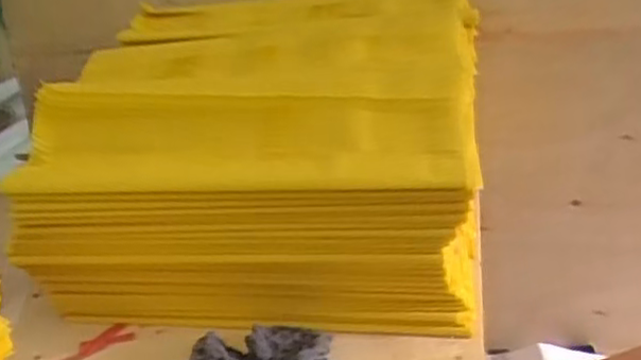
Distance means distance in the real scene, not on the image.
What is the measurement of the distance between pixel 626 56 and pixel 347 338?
53.9 centimetres

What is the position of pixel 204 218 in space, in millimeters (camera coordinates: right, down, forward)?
(-91, 31, 560)

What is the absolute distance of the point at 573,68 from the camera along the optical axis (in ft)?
3.03

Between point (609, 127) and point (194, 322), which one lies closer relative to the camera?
point (194, 322)

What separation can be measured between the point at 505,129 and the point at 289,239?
0.49m

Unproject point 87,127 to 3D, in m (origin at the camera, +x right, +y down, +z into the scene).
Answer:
(-0.209, -0.046, 0.644)

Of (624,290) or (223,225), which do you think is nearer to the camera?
(223,225)

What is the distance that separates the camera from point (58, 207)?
0.57 m

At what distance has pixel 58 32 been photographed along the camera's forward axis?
1.19m

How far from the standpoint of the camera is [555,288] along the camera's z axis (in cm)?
101.0

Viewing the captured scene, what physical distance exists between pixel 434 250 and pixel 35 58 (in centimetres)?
76.0

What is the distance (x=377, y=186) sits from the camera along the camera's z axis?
20.70 inches

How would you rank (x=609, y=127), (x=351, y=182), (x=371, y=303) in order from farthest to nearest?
(x=609, y=127)
(x=371, y=303)
(x=351, y=182)

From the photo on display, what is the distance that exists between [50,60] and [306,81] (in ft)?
1.93

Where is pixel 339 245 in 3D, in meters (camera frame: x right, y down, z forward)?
(0.014, 0.052, 0.559)

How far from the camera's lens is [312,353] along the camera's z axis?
21.99 inches

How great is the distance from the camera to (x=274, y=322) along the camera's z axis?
2.048 feet

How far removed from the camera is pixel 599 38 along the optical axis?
0.91 m

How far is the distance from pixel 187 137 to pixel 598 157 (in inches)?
22.63

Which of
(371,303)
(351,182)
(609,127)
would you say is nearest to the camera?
(351,182)

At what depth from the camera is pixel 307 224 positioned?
55.3cm

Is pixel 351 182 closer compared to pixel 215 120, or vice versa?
pixel 351 182

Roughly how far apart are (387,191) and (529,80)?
475mm
